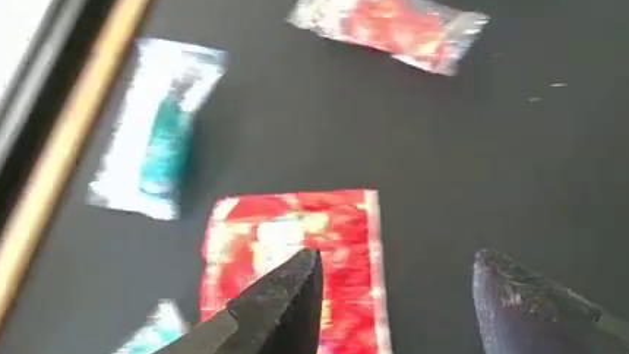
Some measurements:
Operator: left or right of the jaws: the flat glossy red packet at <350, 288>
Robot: left
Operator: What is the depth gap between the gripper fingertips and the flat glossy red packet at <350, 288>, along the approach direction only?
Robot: 2.4 inches
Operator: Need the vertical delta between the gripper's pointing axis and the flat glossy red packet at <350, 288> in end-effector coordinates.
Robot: 1.6 inches down
